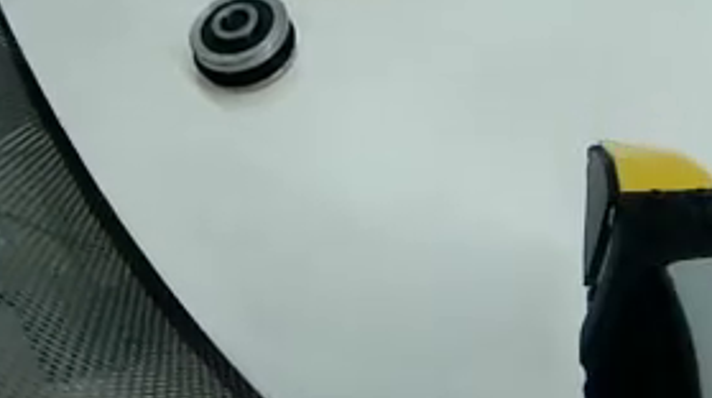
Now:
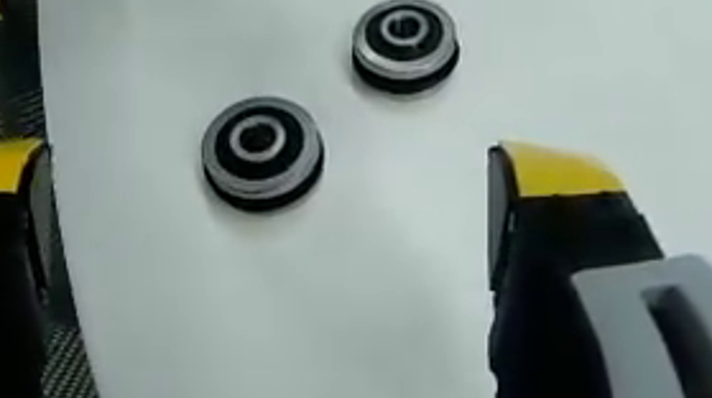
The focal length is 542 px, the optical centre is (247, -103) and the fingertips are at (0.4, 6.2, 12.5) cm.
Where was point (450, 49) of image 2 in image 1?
out of view
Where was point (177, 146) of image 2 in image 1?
[164, 48]
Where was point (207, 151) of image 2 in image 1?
[195, 42]
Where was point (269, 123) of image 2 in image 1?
[242, 8]
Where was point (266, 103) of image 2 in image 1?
out of view
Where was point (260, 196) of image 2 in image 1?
[247, 66]
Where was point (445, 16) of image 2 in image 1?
out of view
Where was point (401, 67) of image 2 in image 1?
out of view
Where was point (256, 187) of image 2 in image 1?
[241, 58]
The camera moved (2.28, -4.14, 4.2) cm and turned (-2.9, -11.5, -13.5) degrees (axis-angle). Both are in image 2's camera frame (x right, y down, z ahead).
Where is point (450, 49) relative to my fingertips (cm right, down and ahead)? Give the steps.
Match in image 1: out of view, so can't triangulate
Depth by eye ≈ 19.3 cm
Right of the camera ≈ 7.9 cm
Down from the camera ≈ 5.9 cm
From the fingertips = (right, down, depth) - fingertips = (7.9, 5.9, 19.3) - (0.4, 6.2, 12.5) = (7.5, -0.3, 6.8) cm
Between the fingers? no
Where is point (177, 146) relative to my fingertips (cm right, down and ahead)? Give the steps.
Match in image 1: (164, 48)
Lens distortion: too large to triangulate
Depth by eye ≈ 19.8 cm
Right of the camera ≈ -2.8 cm
Down from the camera ≈ 9.9 cm
From the fingertips = (right, down, depth) - fingertips = (-2.8, 9.9, 19.8) - (0.4, 6.2, 12.5) = (-3.2, 3.7, 7.3) cm
Between the fingers? no
